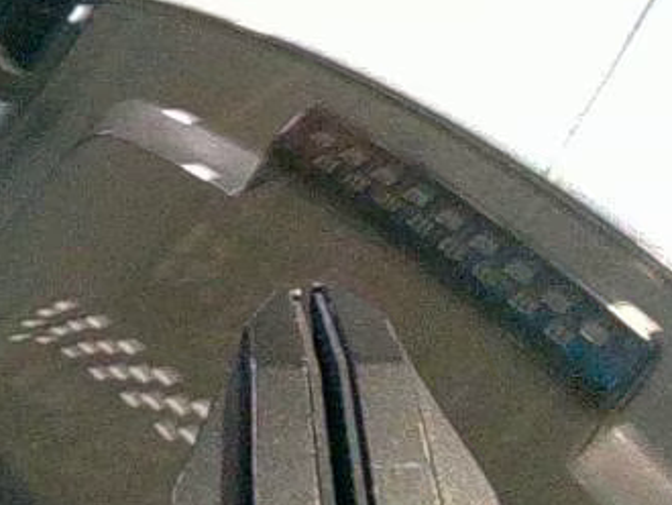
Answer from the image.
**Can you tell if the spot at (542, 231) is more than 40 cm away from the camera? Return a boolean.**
False

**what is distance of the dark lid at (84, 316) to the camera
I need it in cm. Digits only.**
33.1

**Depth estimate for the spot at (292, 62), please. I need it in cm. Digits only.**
34.2

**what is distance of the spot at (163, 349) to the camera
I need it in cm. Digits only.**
32.0

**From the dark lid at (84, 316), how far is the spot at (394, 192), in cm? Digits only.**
13.4

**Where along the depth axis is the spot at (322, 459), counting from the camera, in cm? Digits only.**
8.0

